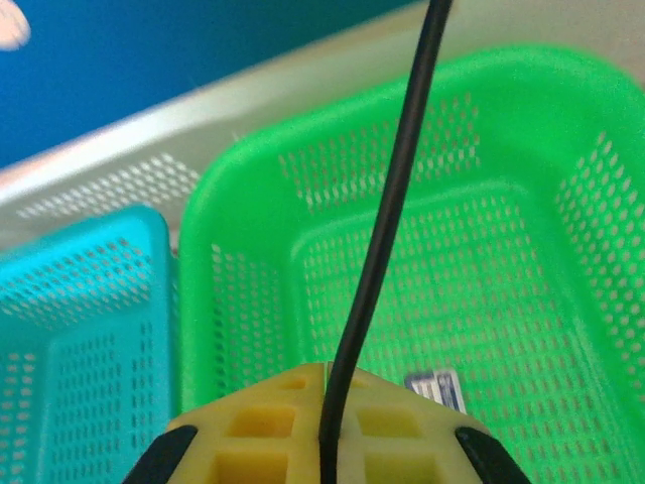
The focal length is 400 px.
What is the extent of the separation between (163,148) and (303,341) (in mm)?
181

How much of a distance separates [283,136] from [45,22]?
0.443 feet

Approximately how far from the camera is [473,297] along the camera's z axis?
0.270 m

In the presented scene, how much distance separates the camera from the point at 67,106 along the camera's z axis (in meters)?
0.250

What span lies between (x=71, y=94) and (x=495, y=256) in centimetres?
29.4

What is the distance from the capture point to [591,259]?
9.09 inches

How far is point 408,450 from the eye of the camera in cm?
5.8

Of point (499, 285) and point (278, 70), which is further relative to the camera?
point (499, 285)

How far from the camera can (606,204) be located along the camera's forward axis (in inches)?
8.19

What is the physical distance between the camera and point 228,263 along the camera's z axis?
274 mm

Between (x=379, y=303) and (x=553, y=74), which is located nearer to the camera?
(x=553, y=74)

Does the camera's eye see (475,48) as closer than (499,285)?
Yes

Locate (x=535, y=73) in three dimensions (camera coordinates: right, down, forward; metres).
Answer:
(0.115, -0.091, 0.210)

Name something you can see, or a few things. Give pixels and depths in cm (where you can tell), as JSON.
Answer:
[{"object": "black cable", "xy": [388, 223]}, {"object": "green basket", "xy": [564, 121], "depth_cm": 21.6}]

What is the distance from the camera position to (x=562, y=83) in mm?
204

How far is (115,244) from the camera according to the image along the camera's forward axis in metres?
0.283

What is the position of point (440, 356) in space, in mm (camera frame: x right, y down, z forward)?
(81, 77, 265)

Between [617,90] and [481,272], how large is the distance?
0.427 ft
